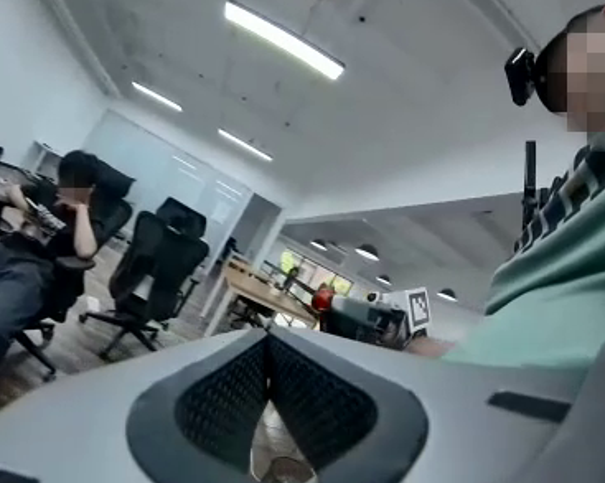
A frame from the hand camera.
Quick one: the spot at (251, 116) nearer the lens than the spot at (79, 160)? Format: JSON

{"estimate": false}

Is it more than 0.9 metres from the camera to the spot at (386, 53)? Format: JSON

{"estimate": true}

When you look at this picture and think about how far things are from the camera, which would you say is nearer, the spot at (253, 124) or the spot at (264, 220)? Format: JSON

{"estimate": "spot at (253, 124)"}

the spot at (267, 173) further than 10 metres from cam
Format: JSON

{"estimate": false}

What is the distance between the camera and the spot at (416, 333)? Answer in metres. Format: JSON

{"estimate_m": 0.36}

